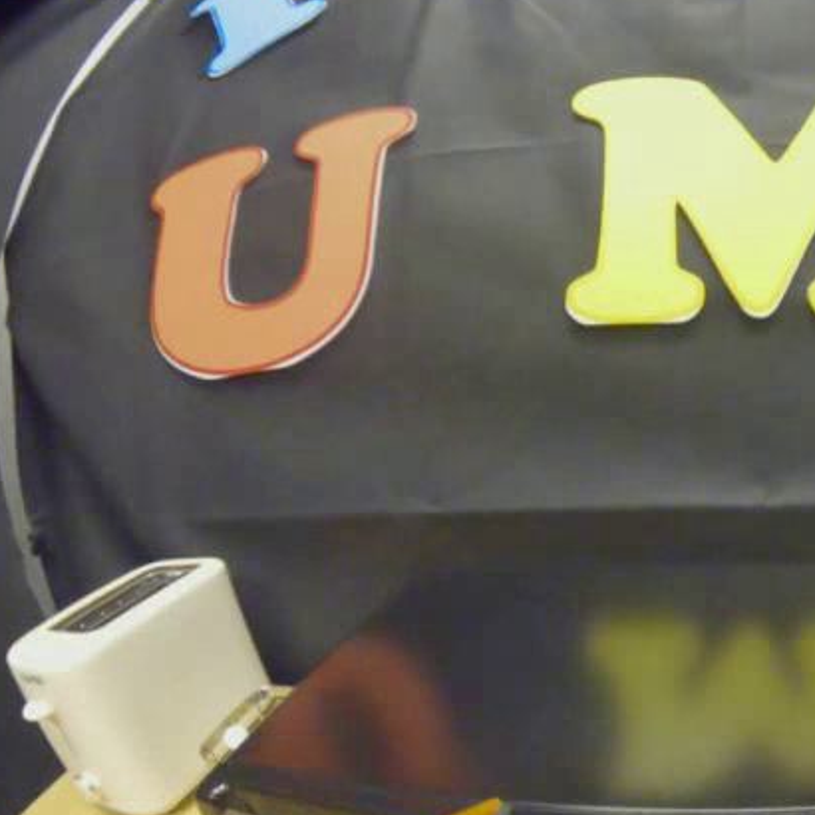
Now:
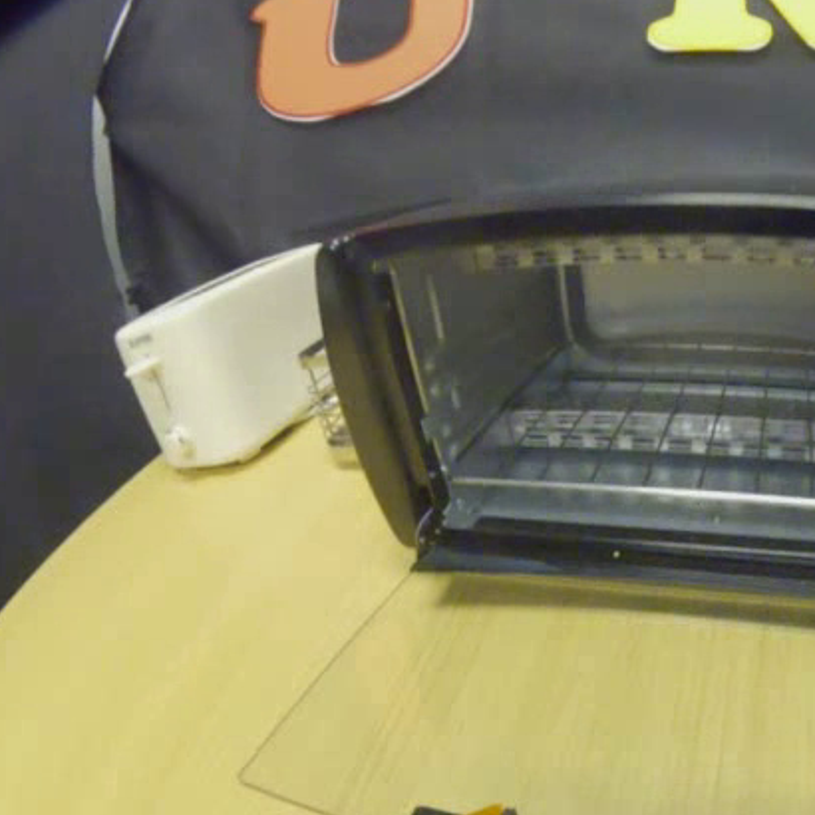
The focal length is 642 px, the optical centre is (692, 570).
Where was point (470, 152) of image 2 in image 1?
[371, 452]
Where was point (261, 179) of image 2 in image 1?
[156, 443]
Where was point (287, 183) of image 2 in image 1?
[183, 456]
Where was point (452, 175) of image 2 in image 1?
[352, 480]
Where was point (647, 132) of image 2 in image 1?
[563, 440]
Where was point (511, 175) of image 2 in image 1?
[417, 488]
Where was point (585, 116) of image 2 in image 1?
[495, 416]
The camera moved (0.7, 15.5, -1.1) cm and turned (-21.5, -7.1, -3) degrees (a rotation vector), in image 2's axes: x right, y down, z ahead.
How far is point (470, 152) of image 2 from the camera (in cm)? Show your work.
In image 1: (371, 452)
Lens distortion: too large to triangulate
Estimated depth ≈ 46.2 cm
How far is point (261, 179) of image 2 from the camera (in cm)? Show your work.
In image 1: (156, 443)
Lens distortion: too large to triangulate
Estimated depth ≈ 44.7 cm
